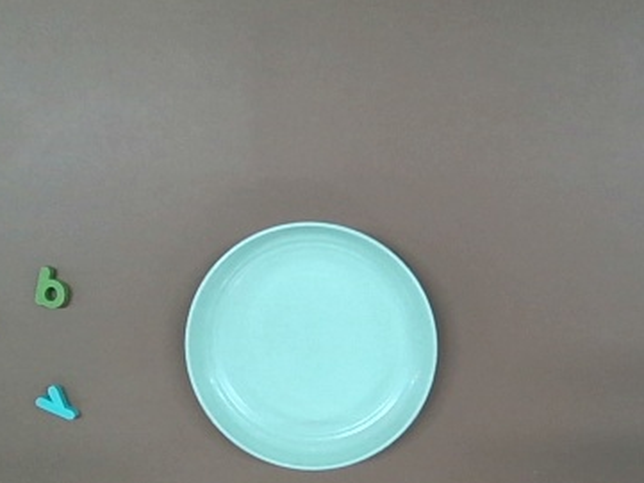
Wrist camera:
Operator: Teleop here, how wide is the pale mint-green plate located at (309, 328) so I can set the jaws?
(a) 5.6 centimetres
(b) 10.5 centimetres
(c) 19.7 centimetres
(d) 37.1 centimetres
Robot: (c) 19.7 centimetres
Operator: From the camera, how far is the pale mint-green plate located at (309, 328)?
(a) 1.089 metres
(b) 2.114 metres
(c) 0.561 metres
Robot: (c) 0.561 metres
